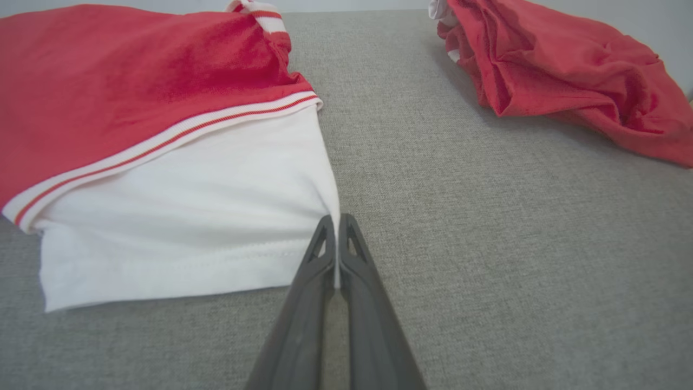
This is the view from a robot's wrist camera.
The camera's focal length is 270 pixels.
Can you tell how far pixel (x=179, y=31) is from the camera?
Close to 161 millimetres.
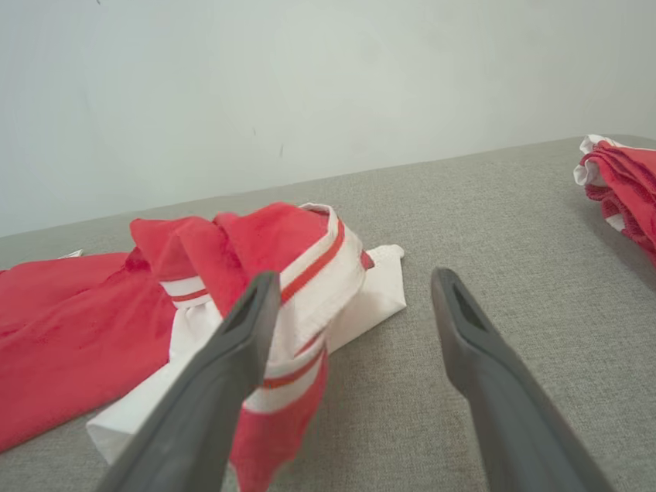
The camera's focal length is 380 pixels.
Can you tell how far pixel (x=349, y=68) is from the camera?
Close to 561 millimetres.
